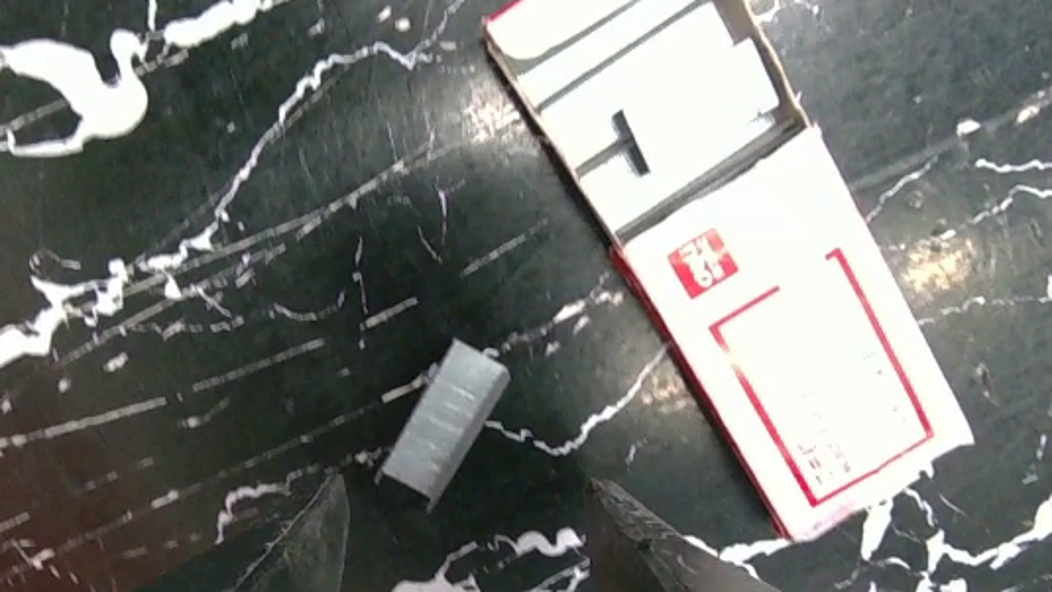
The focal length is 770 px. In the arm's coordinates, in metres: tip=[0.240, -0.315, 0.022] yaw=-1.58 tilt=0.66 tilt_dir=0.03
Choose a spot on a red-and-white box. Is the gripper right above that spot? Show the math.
Red-and-white box: at (638, 59)
Going straight down, the gripper lands at: (464, 485)
Error right in the image ≈ 0.028 m
Error up in the image ≈ 0.080 m
Image right, in the arm's axes = (cos(yaw), sin(yaw)) = (cos(-1.58), sin(-1.58)) = (-0.009, -1.000)
Image up, in the arm's axes = (-sin(yaw), cos(yaw)) = (1.000, -0.009)
Move = error right * image right + error up * image up = 0.028 * (-0.009, -1.000) + 0.080 * (1.000, -0.009) = (0.080, -0.029) m
New position = tip + move = (0.240, -0.315) + (0.080, -0.029) = (0.320, -0.344) m
Distance to move = sqrt(0.080^2 + (-0.029)^2) = 0.085 m
Lined up (within 0.02 m)? 0.085 >= 0.02, so no
